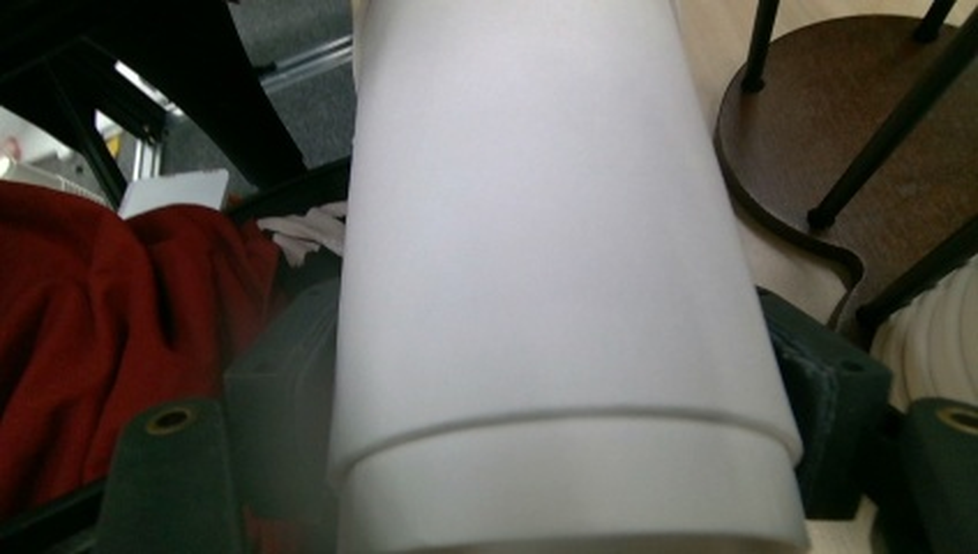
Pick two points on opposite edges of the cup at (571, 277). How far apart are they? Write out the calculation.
Actual size: about 5.6 cm
Edge pixels: (342, 277), (748, 277)
Size in pixels = 748 - 342 = 406 px
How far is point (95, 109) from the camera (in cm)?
132.5
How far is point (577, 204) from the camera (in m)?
0.06
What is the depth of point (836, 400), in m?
0.06
